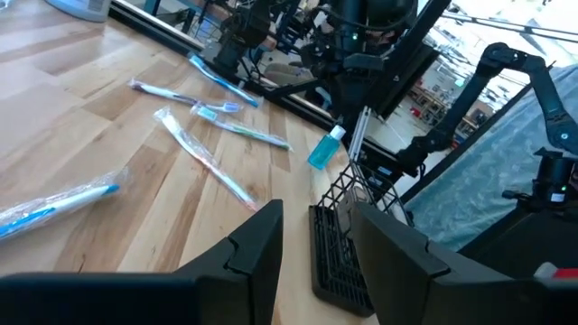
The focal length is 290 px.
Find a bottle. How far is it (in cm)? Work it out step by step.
Pixel: (326, 149)
Edge pixels: (313, 166), (341, 127)
Apparent size = sqrt((341 - 313)**2 + (166 - 127)**2) = 48 px
True size ~ 9.1 cm
Distance = focal length * true size / apparent size = 290 * 9.1 / 48 = 55.0 cm
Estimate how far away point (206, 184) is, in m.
0.368
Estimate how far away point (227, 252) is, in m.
0.066
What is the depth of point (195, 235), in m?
0.299
